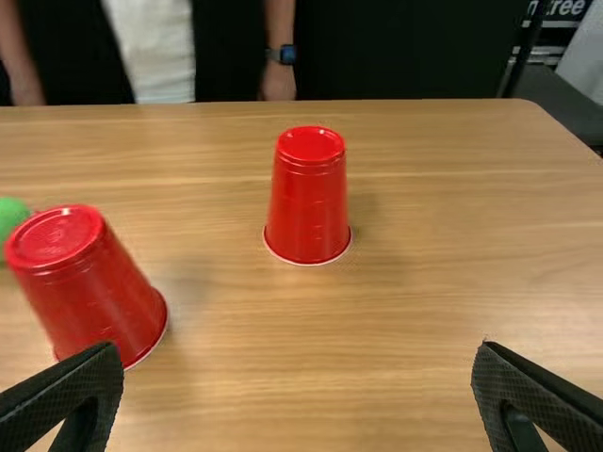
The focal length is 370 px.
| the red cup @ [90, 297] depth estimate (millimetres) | 247 |
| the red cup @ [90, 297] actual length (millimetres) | 136 |
